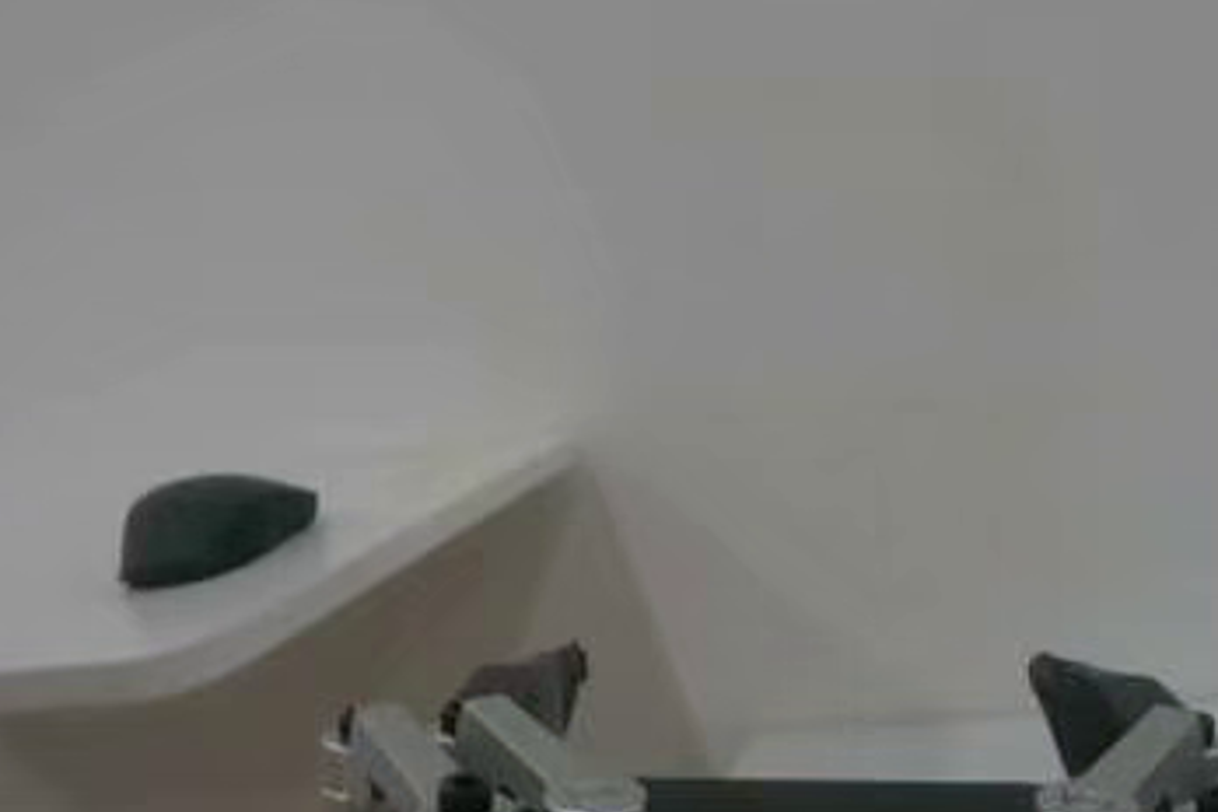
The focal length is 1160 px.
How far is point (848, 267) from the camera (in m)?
0.658
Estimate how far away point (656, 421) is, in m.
0.702
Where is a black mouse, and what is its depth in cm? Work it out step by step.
Location: (208, 519)
Opposite edges: (123, 546), (316, 498)
Size in the image = √((316 − 123)² + (546 − 498)²) = 199 px
True size ≈ 8.7 cm
Depth = focal length × true size / size in the image = 1160 × 8.7 / 199 = 50.7 cm
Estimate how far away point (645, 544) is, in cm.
72.1
